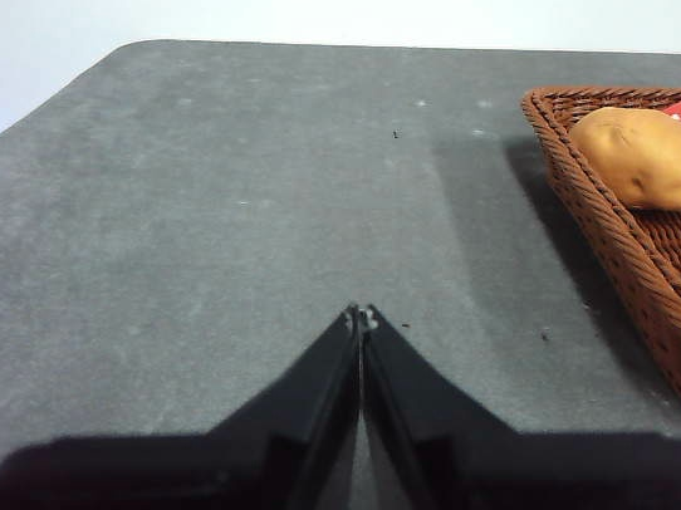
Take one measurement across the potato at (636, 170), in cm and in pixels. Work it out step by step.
Actual size ≈ 6.4 cm
Edges: (635, 207), (640, 109)
Size in pixels = √((640 − 635)² + (207 − 109)²) = 98 px
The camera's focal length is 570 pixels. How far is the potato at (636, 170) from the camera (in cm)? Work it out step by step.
Depth = focal length × actual size ÷ size in pixels = 570 × 6.4 ÷ 98 = 37.2 cm
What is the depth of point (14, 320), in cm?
30.1
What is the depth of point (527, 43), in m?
0.749
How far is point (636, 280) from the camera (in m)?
0.257
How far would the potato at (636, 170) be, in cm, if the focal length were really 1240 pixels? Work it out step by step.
Depth = focal length × actual size ÷ size in pixels = 1240 × 6.4 ÷ 98 = 81.0 cm
